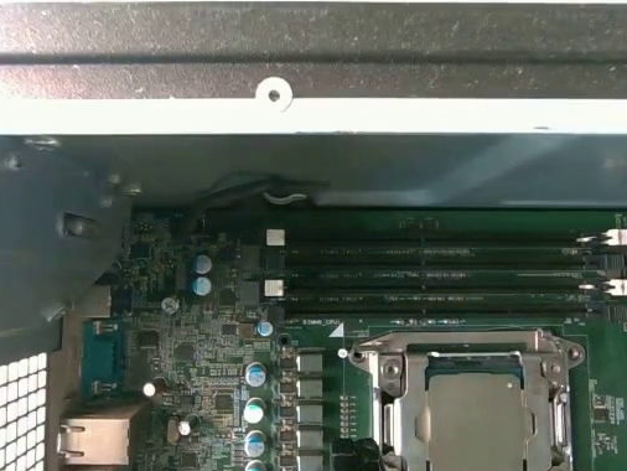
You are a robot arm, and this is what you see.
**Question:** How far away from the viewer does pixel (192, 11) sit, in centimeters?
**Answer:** 6.7 centimeters.

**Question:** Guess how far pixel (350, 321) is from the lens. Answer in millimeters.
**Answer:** 215 millimeters.

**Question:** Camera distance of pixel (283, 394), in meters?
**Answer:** 0.211 meters.

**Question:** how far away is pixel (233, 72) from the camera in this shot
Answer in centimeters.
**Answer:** 6.8 centimeters.

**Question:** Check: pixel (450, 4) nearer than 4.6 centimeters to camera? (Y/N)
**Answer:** N.

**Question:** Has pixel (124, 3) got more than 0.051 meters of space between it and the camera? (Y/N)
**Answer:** Y.

